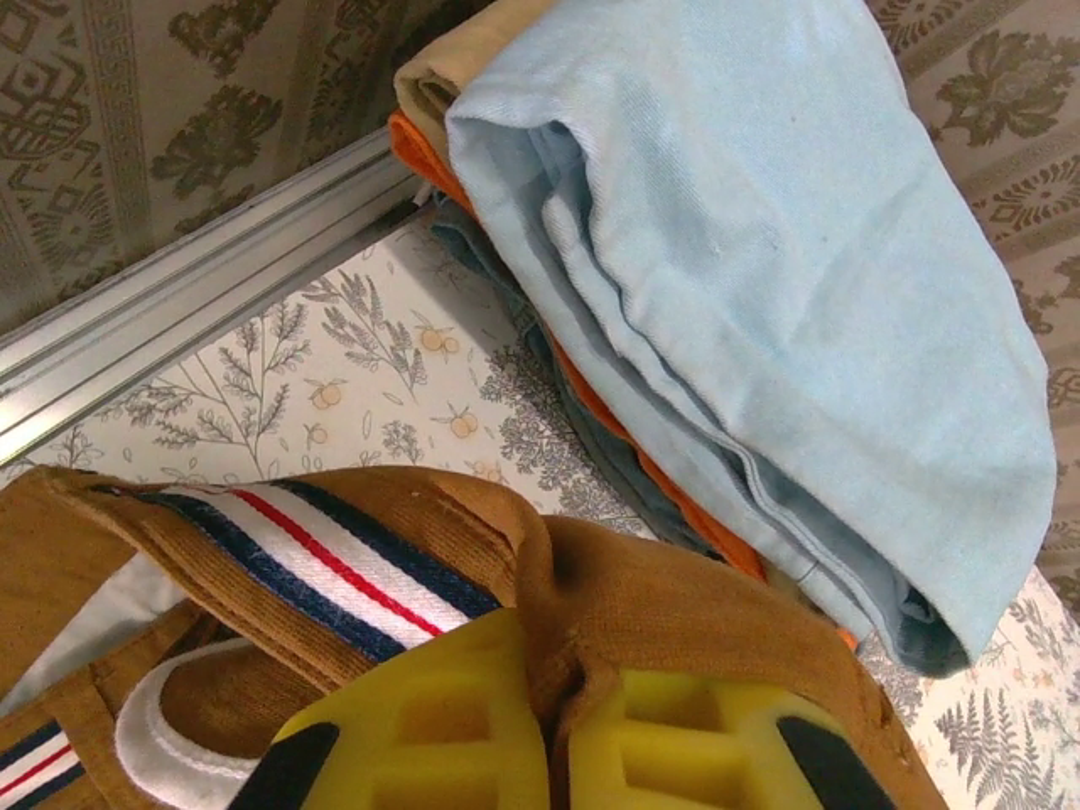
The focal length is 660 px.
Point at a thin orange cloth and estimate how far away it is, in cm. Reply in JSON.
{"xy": [410, 144], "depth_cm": 29.2}
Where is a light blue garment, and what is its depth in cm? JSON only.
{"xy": [714, 194], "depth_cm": 28.2}
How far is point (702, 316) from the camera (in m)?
0.296
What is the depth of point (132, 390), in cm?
27.0
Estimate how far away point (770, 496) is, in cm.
29.1
